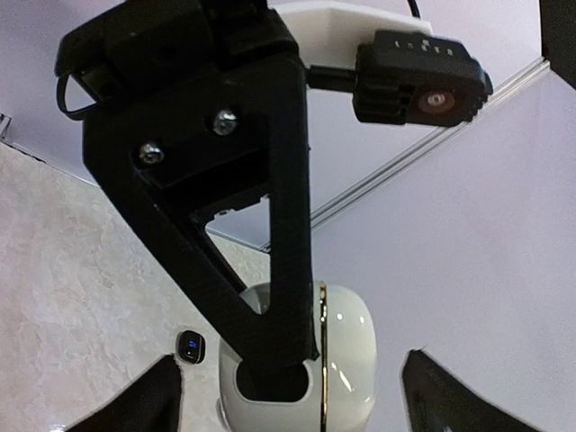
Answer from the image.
the point at column 390, row 255 camera depth ... 0.684 metres.
camera depth of the point at column 74, row 157 ... 0.452 metres.
depth to the point at column 356, row 40 ... 0.097 metres.
